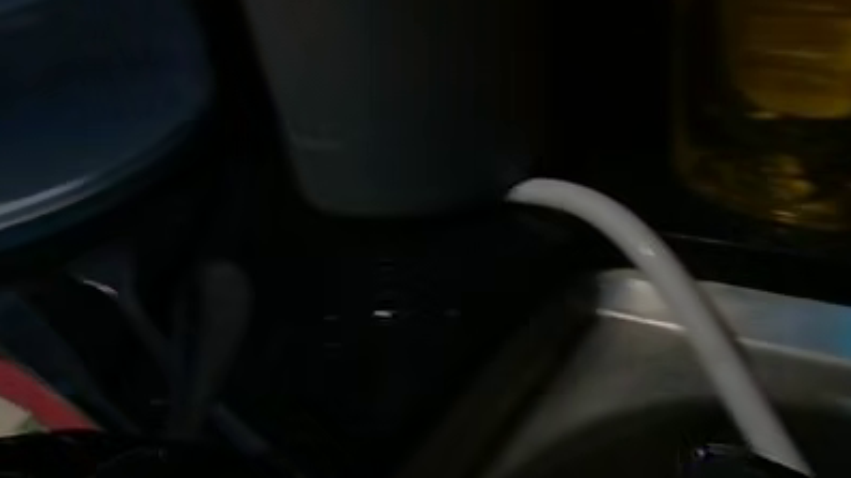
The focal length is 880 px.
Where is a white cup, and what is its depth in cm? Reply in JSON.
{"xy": [384, 26], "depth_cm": 30.4}
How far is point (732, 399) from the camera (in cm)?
27.2
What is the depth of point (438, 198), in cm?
33.5
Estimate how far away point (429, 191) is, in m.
0.334
